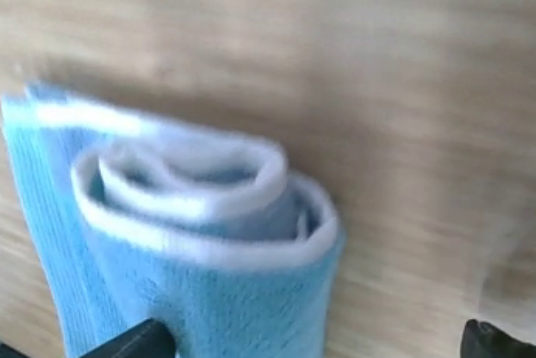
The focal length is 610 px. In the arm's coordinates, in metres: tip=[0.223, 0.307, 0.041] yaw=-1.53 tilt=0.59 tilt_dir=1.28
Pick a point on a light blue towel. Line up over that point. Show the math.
Light blue towel: pixel (185, 225)
Going straight down, the gripper lands at: (315, 329)
Error right in the image ≈ -0.025 m
Error up in the image ≈ 0.031 m
Image right, in the arm's axes = (cos(yaw), sin(yaw)) = (cos(-1.53), sin(-1.53)) = (0.041, -0.999)
Image up, in the arm's axes = (-sin(yaw), cos(yaw)) = (0.999, 0.041)
Move = error right · image right + error up · image up = -0.025 · (0.041, -0.999) + 0.031 · (0.999, 0.041) = (0.030, 0.026) m
New position = tip + move = (0.223, 0.307) + (0.030, 0.026) = (0.253, 0.333) m
Length of the move = √(0.030² + 0.026²) = 0.040 m
Already lined up (within 0.02 m)? 0.040 ≥ 0.02, so no
